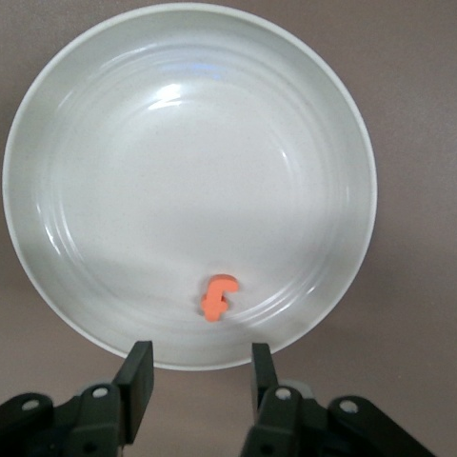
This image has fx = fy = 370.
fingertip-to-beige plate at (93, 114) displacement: Left: 2.4 inches / up: 4.6 inches / forward: 1.9 inches.
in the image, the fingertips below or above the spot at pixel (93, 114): Below.
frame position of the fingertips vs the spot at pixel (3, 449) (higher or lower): Higher.
